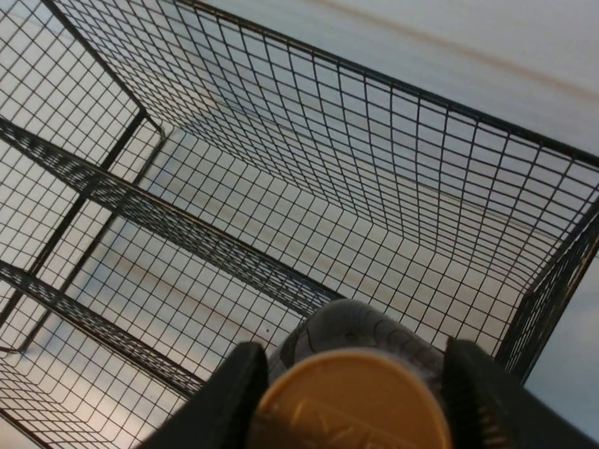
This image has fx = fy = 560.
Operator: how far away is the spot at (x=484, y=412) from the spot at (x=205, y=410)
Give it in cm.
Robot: 4.3cm
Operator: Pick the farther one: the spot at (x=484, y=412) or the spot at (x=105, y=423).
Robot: the spot at (x=105, y=423)
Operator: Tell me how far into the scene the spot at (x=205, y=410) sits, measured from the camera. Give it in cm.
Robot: 8.8cm
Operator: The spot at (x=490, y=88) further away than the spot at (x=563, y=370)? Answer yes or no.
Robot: no
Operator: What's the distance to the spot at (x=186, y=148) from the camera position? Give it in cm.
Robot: 50.8cm
